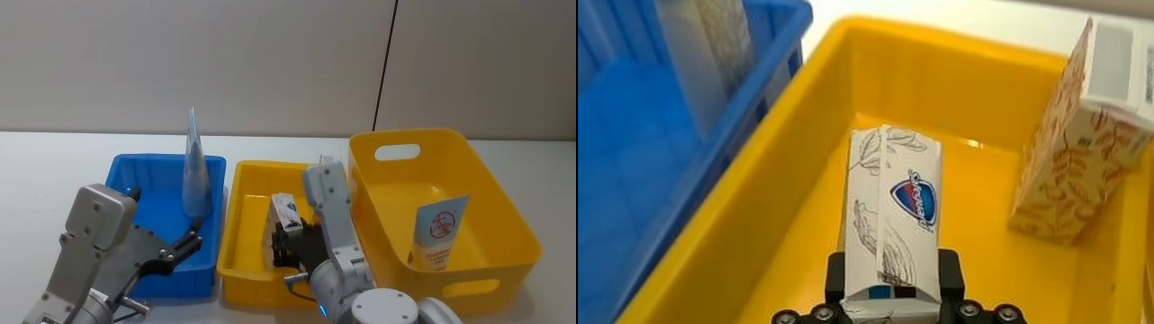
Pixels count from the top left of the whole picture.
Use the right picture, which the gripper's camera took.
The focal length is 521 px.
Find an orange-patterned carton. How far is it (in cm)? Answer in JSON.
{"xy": [1084, 140], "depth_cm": 21.7}
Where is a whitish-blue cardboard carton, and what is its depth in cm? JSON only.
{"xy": [894, 234], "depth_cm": 15.1}
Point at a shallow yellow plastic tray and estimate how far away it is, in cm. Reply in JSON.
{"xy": [697, 316], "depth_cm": 21.3}
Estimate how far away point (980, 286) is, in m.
0.263
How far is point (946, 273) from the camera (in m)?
0.161
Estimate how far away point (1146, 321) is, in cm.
25.4
